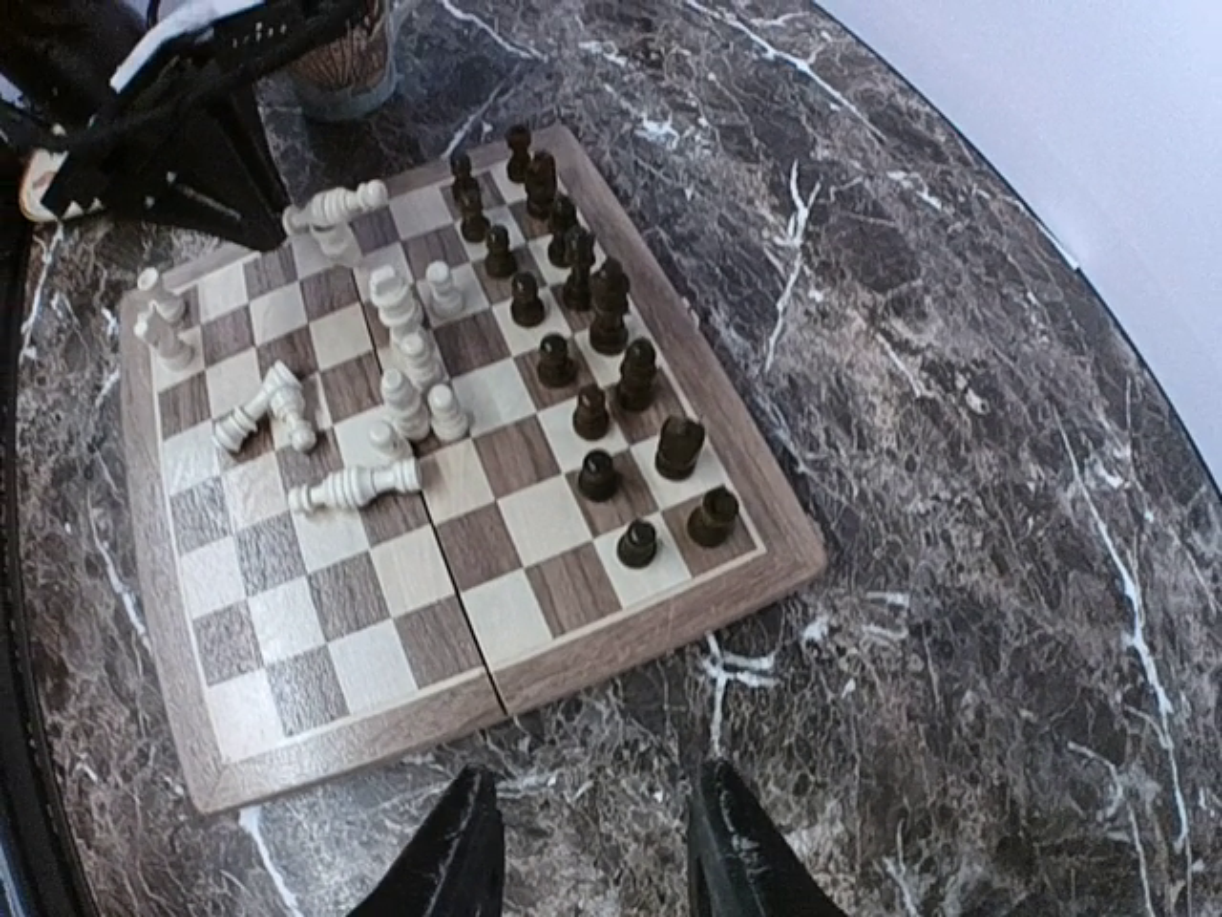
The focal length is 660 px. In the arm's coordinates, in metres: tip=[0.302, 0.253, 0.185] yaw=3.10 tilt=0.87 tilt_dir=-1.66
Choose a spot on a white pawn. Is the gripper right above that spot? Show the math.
White pawn: at (451, 421)
Going straight down, the gripper lands at: (577, 757)
Gap right in the picture ≈ -0.053 m
Gap up in the picture ≈ 0.133 m
Picture right, in the arm's axes = (cos(yaw), sin(yaw)) = (cos(3.10), sin(3.10)) = (-0.999, 0.042)
Picture up, in the arm's axes = (-sin(yaw), cos(yaw)) = (-0.042, -0.999)
Move = gap right × picture right + gap up × picture up = -0.053 × (-0.999, 0.042) + 0.133 × (-0.042, -0.999) = (0.047, -0.135) m
Goal = tip + move = (0.302, 0.253) + (0.047, -0.135) = (0.349, 0.118) m
Distance to move = √(0.047² + (-0.135)²) = 0.143 m
Lined up (within 0.02 m)? 0.143 ≥ 0.02, so no
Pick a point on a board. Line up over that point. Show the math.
Board: at (329, 644)
Going straight down, the gripper lands at: (577, 757)
Gap right in the picture ≈ -0.100 m
Gap up in the picture ≈ 0.041 m
Picture right, in the arm's axes = (cos(yaw), sin(yaw)) = (cos(3.10), sin(3.10)) = (-0.999, 0.042)
Picture up, in the arm's axes = (-sin(yaw), cos(yaw)) = (-0.042, -0.999)
Move = gap right × picture right + gap up × picture up = -0.100 × (-0.999, 0.042) + 0.041 × (-0.042, -0.999) = (0.098, -0.045) m
Goal = tip + move = (0.302, 0.253) + (0.098, -0.045) = (0.400, 0.208) m
Distance to move = √(0.098² + (-0.045)²) = 0.108 m
Lined up before the move (within 0.02 m)? 0.108 ≥ 0.02, so no
